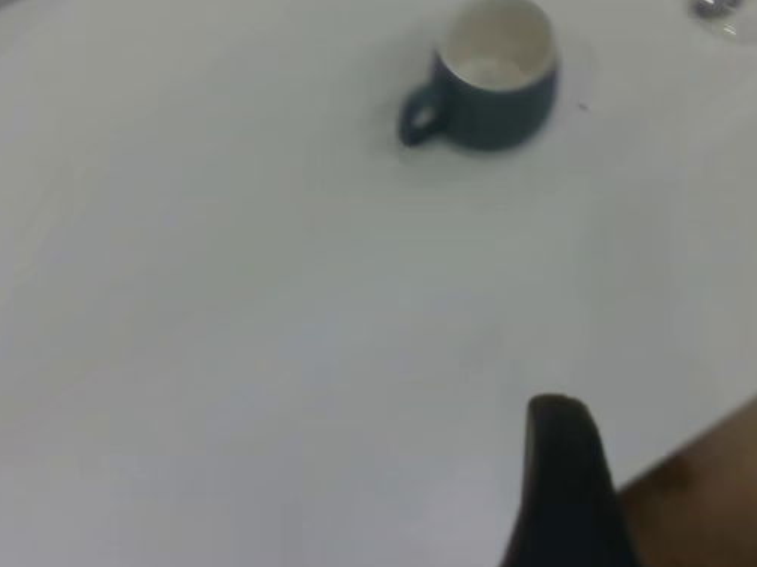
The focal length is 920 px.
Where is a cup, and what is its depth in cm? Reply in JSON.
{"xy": [486, 100], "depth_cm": 60.5}
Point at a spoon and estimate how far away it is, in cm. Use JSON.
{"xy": [718, 2], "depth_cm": 72.1}
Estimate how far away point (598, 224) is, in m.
0.658
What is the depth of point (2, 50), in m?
0.727
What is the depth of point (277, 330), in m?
0.637
